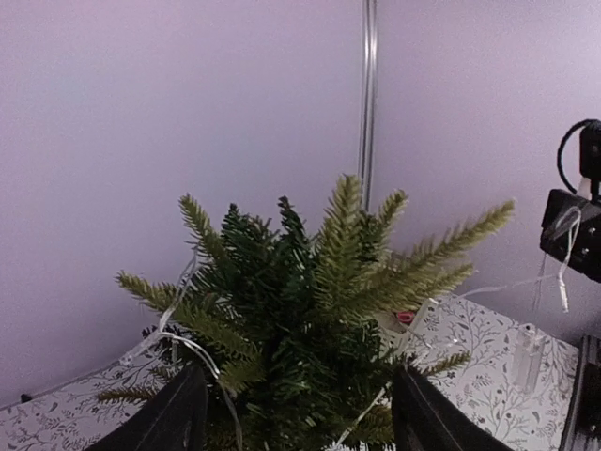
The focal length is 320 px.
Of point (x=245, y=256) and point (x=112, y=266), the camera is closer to point (x=245, y=256).
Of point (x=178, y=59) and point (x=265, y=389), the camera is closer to point (x=265, y=389).
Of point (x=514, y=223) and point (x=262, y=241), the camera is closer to point (x=262, y=241).
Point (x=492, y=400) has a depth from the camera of 44.0 centimetres.
